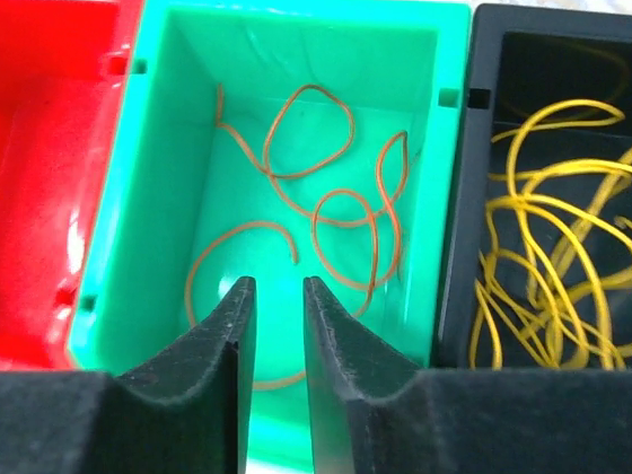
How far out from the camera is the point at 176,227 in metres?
0.220

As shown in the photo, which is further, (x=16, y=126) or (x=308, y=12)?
(x=16, y=126)

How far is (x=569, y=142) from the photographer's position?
0.234 metres

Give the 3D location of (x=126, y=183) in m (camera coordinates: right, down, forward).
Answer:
(-0.068, -0.019, 0.172)

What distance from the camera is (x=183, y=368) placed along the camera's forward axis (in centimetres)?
7.7

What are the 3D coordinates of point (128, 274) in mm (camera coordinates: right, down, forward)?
(-71, 14, 180)

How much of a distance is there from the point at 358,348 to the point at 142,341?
0.139 meters

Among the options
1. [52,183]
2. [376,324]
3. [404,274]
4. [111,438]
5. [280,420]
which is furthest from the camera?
[52,183]

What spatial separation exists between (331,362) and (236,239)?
168 mm

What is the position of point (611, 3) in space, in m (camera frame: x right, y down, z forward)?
(0.144, -0.114, 0.248)

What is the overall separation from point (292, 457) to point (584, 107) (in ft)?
0.603

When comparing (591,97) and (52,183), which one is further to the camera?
(52,183)

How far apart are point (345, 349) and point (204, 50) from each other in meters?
0.163

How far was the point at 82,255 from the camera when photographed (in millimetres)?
170

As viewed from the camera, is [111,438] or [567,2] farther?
[567,2]

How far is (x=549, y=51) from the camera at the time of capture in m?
0.173

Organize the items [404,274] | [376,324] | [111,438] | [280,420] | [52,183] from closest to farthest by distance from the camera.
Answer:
[111,438]
[404,274]
[280,420]
[376,324]
[52,183]

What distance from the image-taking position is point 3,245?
255mm

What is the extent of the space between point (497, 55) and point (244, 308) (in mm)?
121

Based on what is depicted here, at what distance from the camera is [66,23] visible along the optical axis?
20.1 centimetres

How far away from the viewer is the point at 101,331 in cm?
16.7

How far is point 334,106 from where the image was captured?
0.806 feet

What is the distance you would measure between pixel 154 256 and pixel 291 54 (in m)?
0.101
